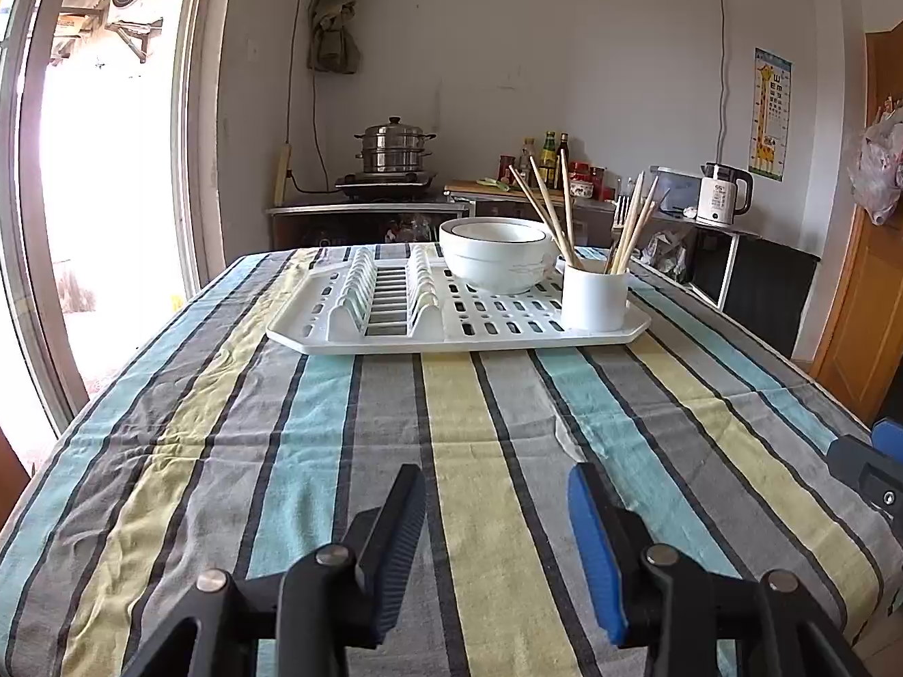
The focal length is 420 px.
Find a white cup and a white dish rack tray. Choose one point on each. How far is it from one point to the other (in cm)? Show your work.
White cup: pixel (593, 298), depth ≈ 39.6 cm
White dish rack tray: pixel (335, 320), depth ≈ 35.1 cm
Offset in the image plane ≈ 23.7 cm
Depth offset = 39.6 - 35.1 = 4.5 cm
Total distance = sqrt(offset in the image plane^2 + depth offset^2) = sqrt(23.7^2 + 4.5^2) = 24.1 cm
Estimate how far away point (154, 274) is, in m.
1.073
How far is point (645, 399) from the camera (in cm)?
32.7
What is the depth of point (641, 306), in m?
0.529
